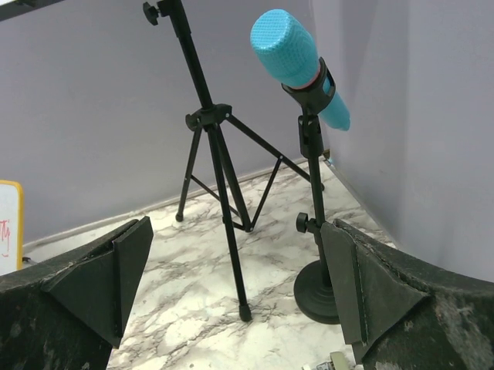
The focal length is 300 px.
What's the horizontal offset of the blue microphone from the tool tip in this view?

The lateral move that lines the hand up with the blue microphone is 0.032 meters to the right.

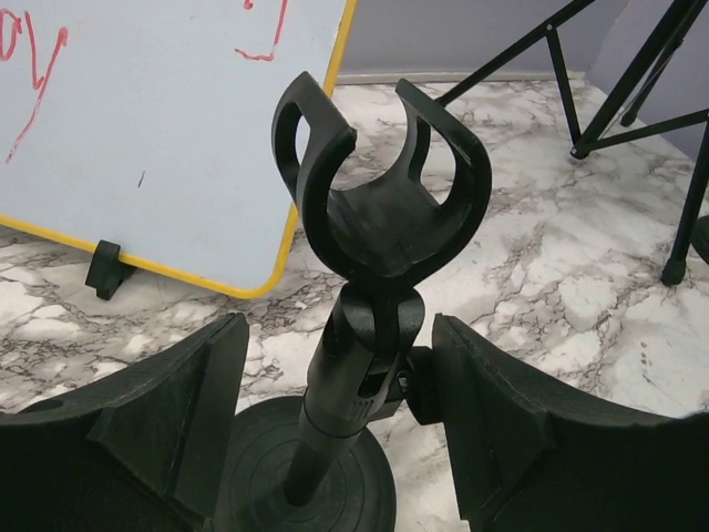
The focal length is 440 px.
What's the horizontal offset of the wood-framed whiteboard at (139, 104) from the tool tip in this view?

The lateral move that lines the hand up with the wood-framed whiteboard is 0.130 meters to the left.

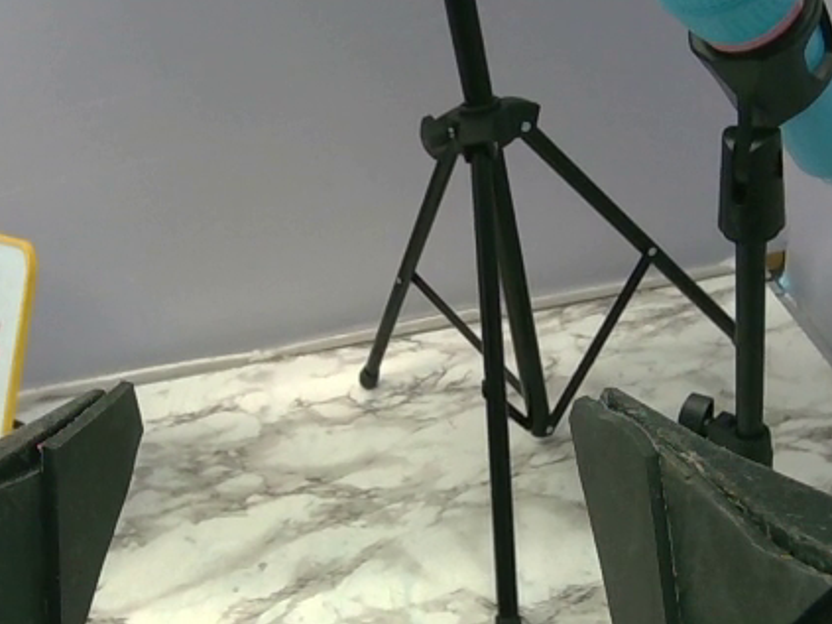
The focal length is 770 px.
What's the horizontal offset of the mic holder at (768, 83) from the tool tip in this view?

The lateral move that lines the hand up with the mic holder at (768, 83) is 0.143 meters to the right.

